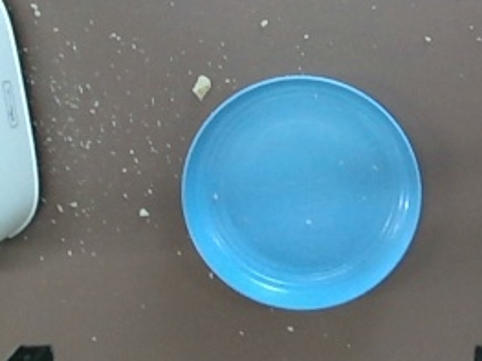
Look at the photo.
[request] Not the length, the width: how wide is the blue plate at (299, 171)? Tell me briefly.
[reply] 7.7 inches, roughly.
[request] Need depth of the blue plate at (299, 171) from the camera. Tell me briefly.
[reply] About 23.6 inches from the camera.
